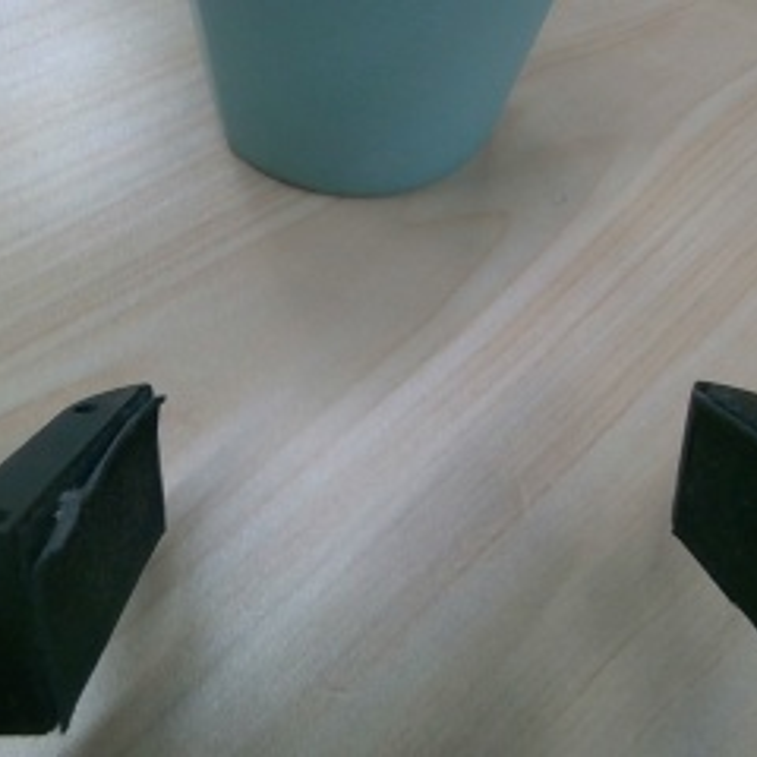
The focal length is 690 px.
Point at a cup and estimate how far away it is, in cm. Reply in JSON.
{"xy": [361, 83], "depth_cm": 13.0}
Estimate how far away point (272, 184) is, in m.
0.15
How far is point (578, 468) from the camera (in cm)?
12.5
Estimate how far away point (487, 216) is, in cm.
15.2
